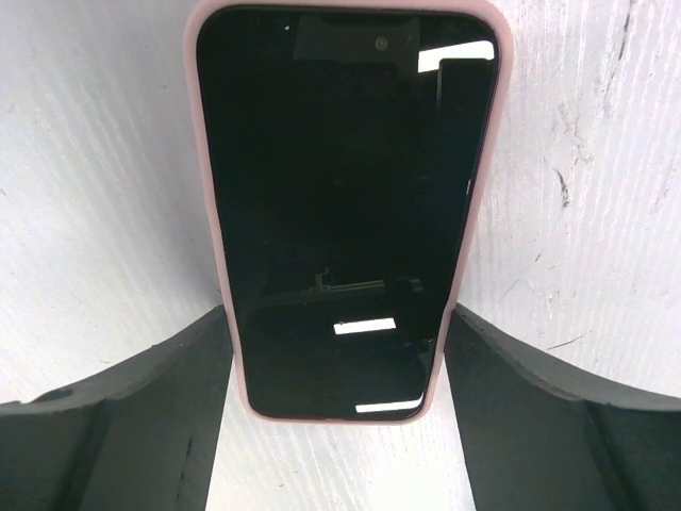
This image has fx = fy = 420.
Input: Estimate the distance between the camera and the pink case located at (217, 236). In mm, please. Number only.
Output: 116
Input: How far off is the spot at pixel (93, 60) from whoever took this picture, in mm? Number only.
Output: 104
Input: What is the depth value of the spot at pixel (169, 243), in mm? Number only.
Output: 136
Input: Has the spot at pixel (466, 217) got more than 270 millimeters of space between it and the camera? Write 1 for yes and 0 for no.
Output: 0
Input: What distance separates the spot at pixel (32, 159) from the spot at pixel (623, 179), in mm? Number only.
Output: 173
